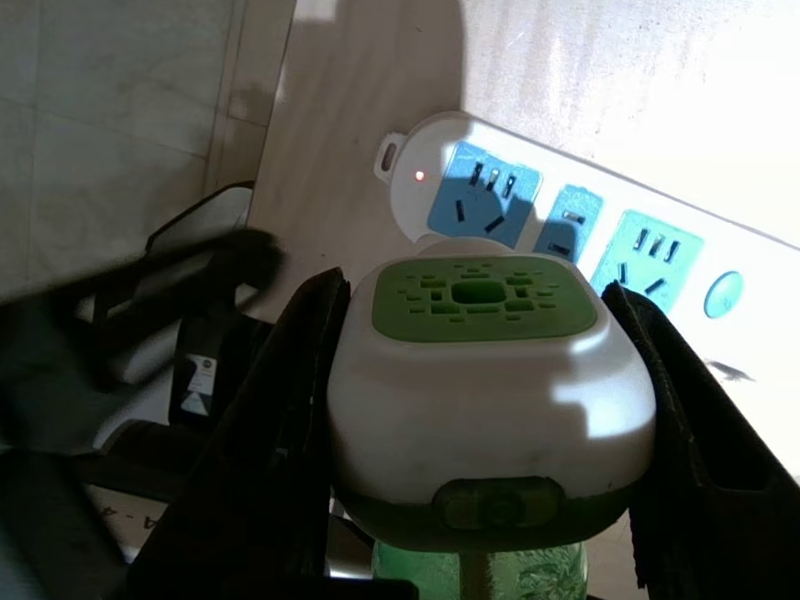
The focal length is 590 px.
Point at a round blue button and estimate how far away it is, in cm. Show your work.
Location: (727, 289)
Edge pixels: (709, 317), (738, 273)
Span in pixels = √((738 − 709)² + (317 − 273)²) = 53 px
Actual span ≈ 2.0 cm
Depth = focal length × actual span / span in pixels = 590 × 2.0 / 53 = 22.3 cm
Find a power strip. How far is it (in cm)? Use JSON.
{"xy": [482, 183], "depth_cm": 22.1}
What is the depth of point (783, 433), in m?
0.271
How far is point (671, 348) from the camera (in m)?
0.095
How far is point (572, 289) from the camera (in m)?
0.096
